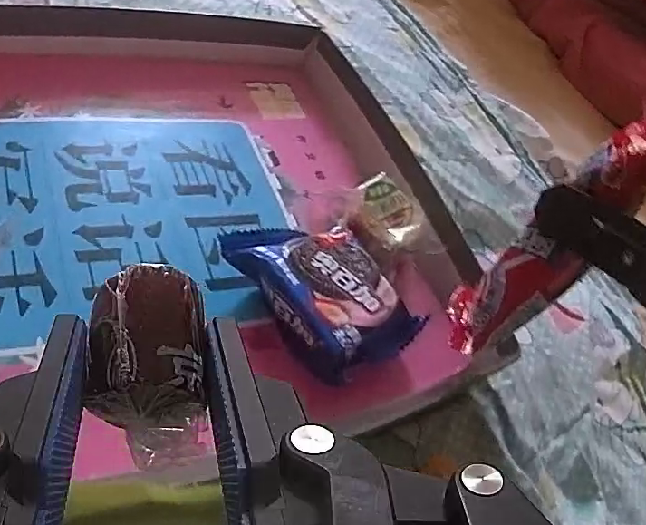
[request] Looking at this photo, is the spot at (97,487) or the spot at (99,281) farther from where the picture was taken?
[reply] The spot at (99,281).
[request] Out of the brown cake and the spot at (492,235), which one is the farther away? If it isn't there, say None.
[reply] The spot at (492,235).
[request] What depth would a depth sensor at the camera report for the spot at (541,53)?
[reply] Approx. 63.5 cm.
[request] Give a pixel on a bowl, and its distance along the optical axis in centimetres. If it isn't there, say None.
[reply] None
